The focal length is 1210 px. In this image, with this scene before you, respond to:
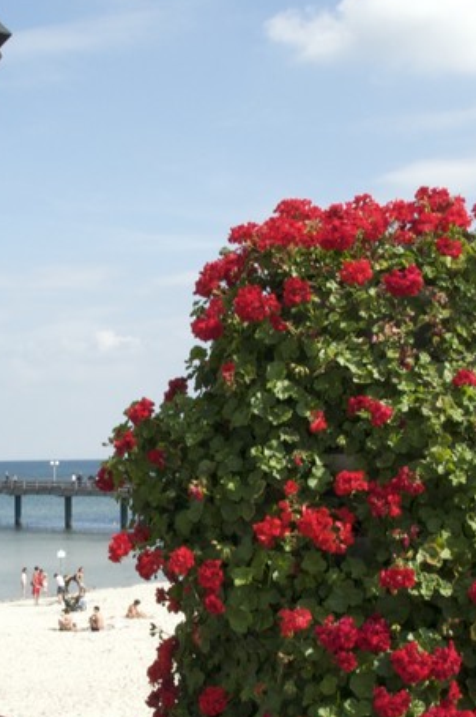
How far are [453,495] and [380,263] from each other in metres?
0.72

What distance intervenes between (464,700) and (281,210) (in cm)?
150

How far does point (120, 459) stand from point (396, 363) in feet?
2.80

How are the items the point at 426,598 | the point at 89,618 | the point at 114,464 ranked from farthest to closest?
the point at 89,618, the point at 114,464, the point at 426,598

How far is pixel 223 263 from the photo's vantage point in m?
3.56

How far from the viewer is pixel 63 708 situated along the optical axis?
16.1 meters

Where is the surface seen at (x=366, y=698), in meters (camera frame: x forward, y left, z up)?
(2.96, -0.32, -0.84)

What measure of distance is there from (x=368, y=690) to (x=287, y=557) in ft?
1.28

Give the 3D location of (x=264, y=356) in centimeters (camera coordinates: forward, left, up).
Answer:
(342, -7, 0)

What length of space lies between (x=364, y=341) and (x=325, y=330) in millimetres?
111

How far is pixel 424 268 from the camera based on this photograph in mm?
3405

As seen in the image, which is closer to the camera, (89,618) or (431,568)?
(431,568)

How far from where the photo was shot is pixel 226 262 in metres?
3.56

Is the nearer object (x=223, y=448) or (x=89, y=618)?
(x=223, y=448)

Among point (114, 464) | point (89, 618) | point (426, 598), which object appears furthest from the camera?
point (89, 618)

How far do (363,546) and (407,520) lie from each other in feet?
0.46

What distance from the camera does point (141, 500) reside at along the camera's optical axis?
11.2 feet

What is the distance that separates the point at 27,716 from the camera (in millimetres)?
15443

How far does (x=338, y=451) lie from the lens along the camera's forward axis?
10.7 ft

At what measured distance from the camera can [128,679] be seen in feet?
62.0

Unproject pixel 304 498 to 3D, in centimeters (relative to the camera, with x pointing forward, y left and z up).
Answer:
(316, -18, -37)

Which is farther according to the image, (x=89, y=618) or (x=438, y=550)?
(x=89, y=618)

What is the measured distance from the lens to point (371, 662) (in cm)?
298
